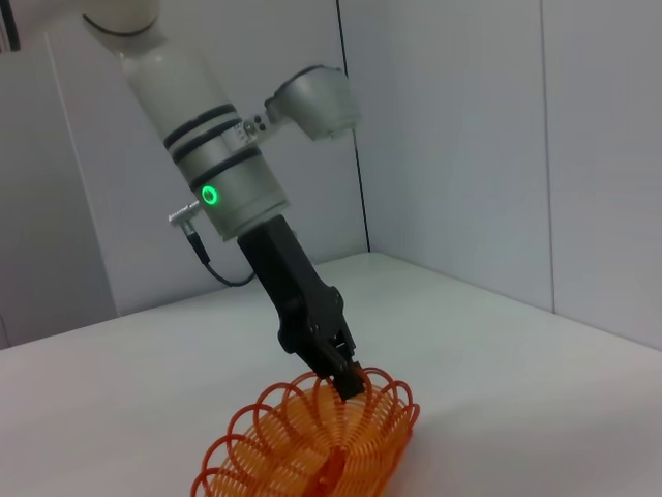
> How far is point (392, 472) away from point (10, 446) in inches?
Straight line: 13.8 in.
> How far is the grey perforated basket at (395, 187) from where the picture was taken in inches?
I can't see the grey perforated basket here.
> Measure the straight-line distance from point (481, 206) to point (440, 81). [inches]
roughly 6.2 in
